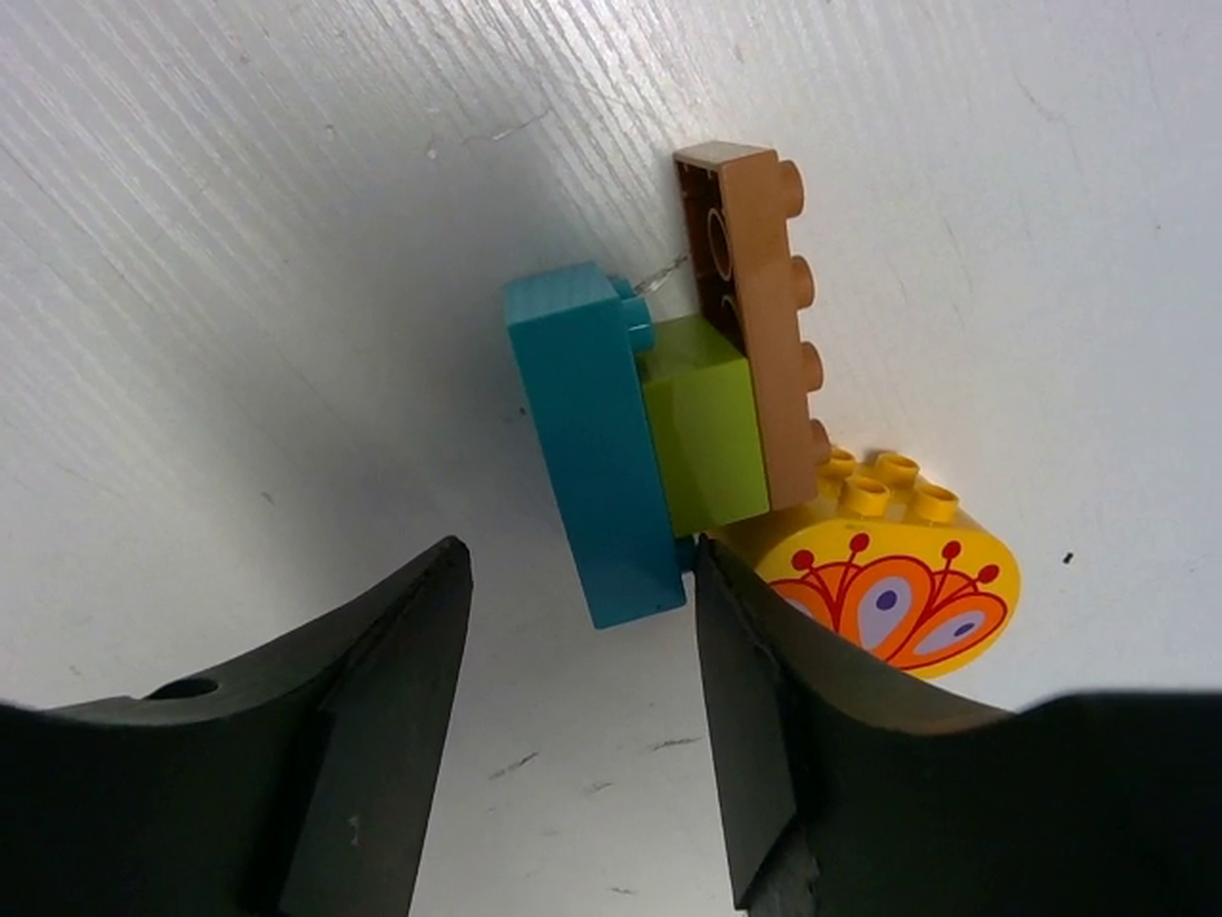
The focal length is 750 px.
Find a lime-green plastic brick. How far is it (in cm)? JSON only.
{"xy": [694, 373], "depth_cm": 12.8}
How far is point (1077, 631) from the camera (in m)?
0.212
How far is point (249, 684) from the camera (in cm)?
7.5
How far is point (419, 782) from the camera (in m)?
0.110
